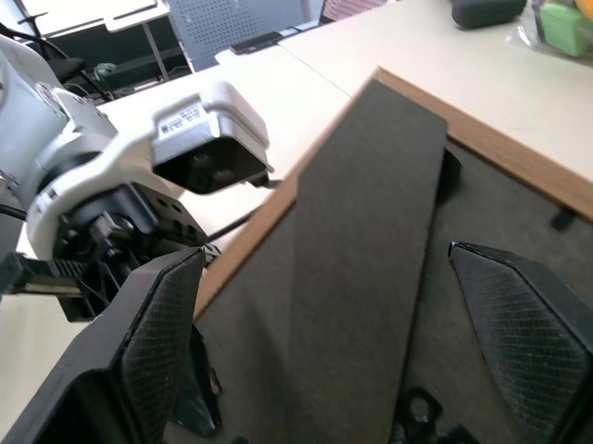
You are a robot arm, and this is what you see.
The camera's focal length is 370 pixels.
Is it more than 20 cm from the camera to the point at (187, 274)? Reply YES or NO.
NO
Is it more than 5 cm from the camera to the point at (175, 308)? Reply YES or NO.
YES
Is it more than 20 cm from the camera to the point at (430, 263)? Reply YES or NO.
NO
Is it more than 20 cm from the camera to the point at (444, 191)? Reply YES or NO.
NO
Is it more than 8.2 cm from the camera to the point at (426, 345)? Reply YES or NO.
YES
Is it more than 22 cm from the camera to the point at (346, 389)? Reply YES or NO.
NO
